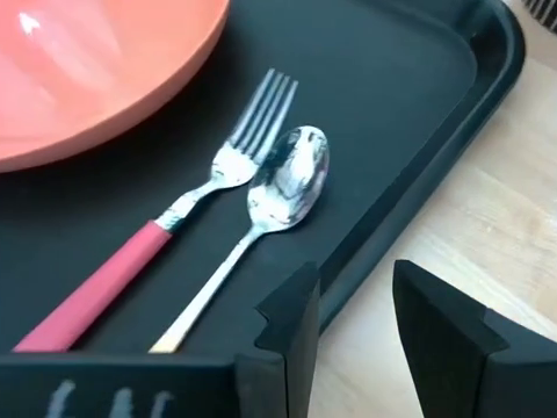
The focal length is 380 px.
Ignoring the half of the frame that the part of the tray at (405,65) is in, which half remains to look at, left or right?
left

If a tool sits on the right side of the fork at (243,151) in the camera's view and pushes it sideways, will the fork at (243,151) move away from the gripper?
yes

